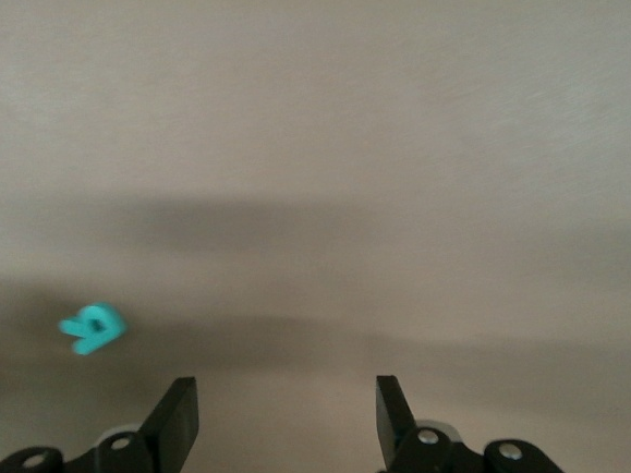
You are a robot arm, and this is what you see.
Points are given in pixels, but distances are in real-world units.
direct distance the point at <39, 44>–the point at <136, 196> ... 10 cm
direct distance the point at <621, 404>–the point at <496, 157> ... 15 cm
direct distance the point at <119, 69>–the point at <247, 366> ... 19 cm
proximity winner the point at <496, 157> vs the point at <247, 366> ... the point at <496, 157>
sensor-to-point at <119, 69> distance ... 24 cm
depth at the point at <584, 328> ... 23 cm
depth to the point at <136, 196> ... 25 cm
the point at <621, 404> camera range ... 23 cm
